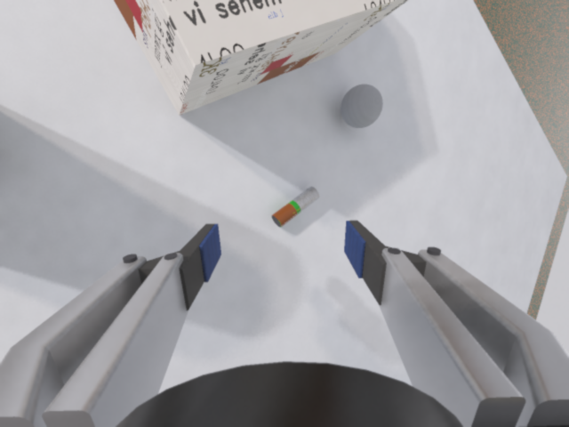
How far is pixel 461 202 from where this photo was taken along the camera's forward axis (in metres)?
0.382

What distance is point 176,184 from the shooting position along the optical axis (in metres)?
0.183

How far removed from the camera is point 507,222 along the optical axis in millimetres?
469

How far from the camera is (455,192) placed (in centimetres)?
37.0

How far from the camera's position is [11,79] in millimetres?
137

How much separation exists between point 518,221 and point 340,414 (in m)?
0.674

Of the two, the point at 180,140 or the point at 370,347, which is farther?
the point at 370,347

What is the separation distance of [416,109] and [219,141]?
0.260 m

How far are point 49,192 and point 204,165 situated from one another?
9.7 cm

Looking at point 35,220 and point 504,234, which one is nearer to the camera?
point 35,220

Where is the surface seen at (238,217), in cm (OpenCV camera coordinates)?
(-4.0, 0.4, 21.0)

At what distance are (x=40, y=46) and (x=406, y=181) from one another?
1.160 feet

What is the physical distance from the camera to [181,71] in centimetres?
12.1

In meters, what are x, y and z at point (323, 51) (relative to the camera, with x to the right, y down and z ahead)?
(0.032, -0.136, 0.199)

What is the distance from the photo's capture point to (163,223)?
0.182m

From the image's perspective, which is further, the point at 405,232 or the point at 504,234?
the point at 504,234

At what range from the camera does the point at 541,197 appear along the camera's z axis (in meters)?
0.541
